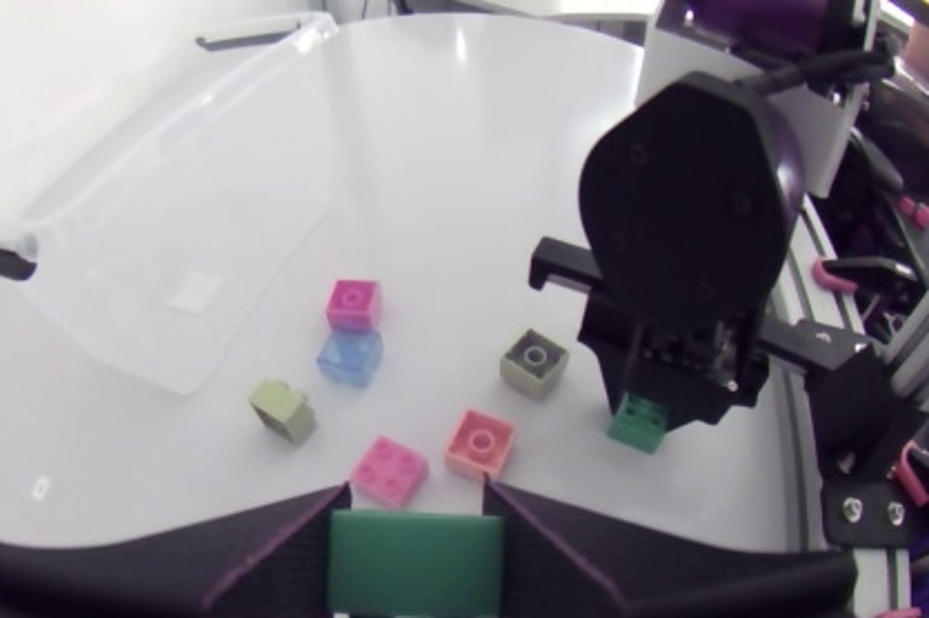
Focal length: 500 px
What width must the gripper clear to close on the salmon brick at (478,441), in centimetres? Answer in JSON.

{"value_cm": 3.3}

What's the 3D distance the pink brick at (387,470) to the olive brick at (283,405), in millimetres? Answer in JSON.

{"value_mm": 71}

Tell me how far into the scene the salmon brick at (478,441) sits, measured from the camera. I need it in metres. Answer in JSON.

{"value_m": 0.277}

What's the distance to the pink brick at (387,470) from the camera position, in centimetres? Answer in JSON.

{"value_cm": 26.8}

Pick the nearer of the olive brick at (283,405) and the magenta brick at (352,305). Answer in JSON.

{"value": "olive brick"}

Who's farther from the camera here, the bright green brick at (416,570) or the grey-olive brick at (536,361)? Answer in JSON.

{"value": "grey-olive brick"}

